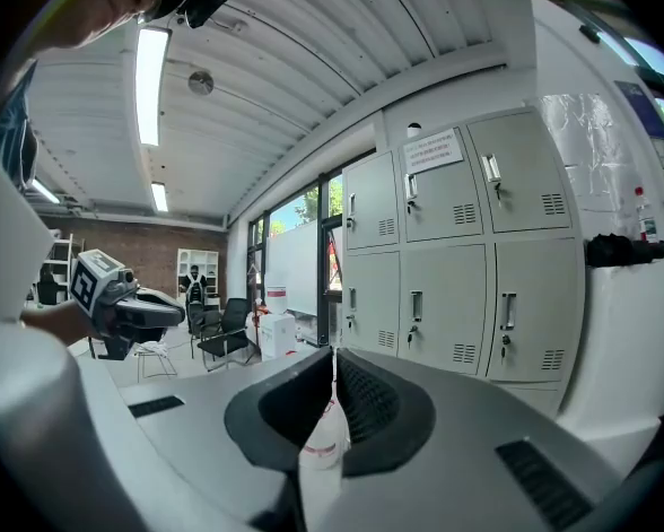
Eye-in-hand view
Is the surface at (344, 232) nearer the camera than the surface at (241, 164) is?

Yes.

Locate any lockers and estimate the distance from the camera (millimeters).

(454, 267), 492 millimeters

